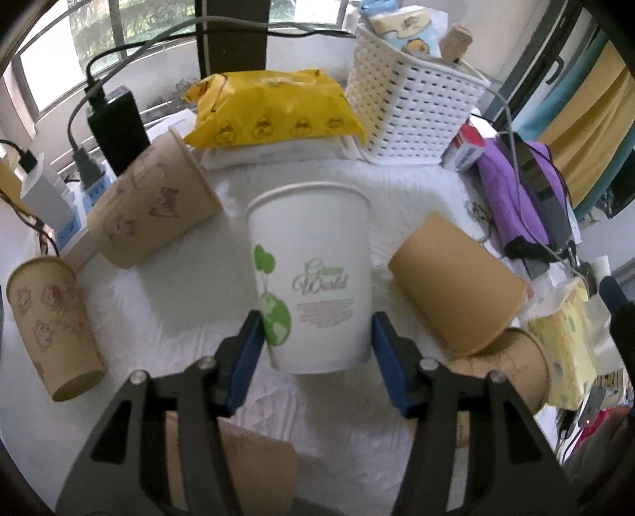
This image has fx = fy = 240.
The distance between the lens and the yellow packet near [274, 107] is 15 cm.
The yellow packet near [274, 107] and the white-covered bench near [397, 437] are 24 cm apart.
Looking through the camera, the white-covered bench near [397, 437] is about 13 cm away.
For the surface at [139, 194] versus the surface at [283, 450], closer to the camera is the surface at [283, 450].
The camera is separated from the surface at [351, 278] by 10 cm.
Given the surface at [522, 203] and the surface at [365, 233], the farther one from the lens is the surface at [522, 203].
